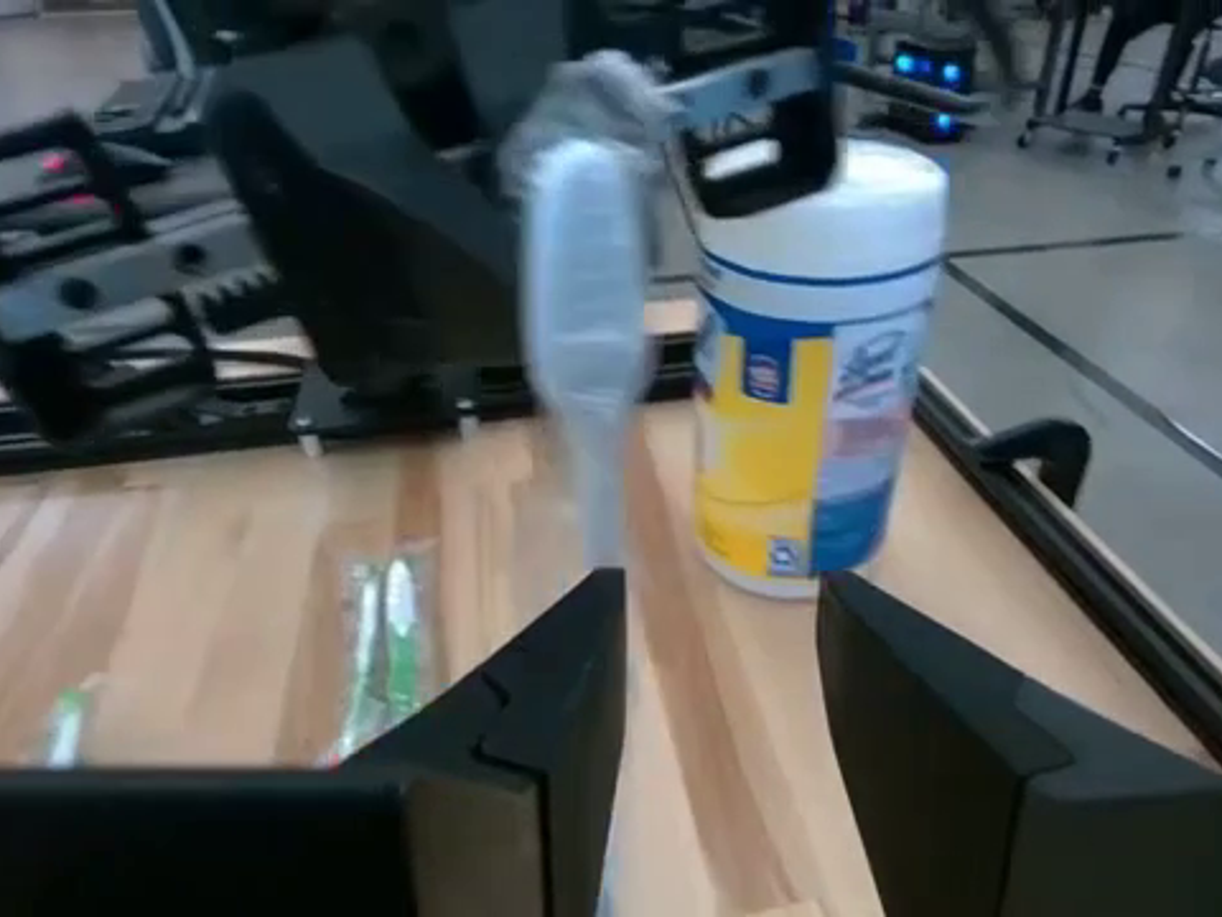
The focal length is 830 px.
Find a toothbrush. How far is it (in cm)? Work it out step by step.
Location: (584, 250)
Endpoints: (528, 355), (648, 352)
Size in the image = sqrt((648 - 528)^2 + (355 - 352)^2) = 120 px
Actual size ≈ 1.5 cm
Distance from the camera = focal length * actual size / size in the image = 830 * 1.5 / 120 = 10.4 cm
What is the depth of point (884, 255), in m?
0.33
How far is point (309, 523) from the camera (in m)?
0.49
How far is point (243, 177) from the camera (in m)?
0.15
